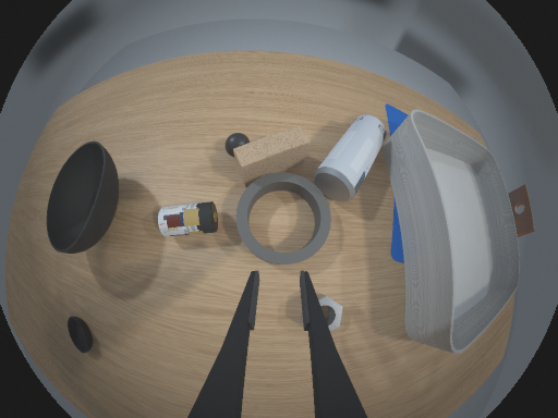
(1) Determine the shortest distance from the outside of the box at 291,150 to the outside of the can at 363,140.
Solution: 2.1 centimetres
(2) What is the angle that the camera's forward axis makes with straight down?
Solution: 19°
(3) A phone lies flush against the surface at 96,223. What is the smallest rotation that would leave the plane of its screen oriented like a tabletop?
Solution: 82°
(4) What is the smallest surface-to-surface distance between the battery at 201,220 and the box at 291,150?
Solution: 4.1 centimetres
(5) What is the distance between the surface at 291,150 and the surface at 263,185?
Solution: 4.8 centimetres
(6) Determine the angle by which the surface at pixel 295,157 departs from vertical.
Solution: 0°
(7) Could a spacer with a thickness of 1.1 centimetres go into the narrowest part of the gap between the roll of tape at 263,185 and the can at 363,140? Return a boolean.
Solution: false
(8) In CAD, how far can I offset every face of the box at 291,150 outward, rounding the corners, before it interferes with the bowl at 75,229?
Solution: 15.0 centimetres
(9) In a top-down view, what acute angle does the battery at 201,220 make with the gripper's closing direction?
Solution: 8°
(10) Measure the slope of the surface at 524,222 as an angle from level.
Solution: 90°
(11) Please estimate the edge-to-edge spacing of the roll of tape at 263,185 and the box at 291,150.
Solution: 0.6 centimetres
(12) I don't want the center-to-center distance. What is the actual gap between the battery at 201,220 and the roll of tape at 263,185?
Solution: 2.2 centimetres
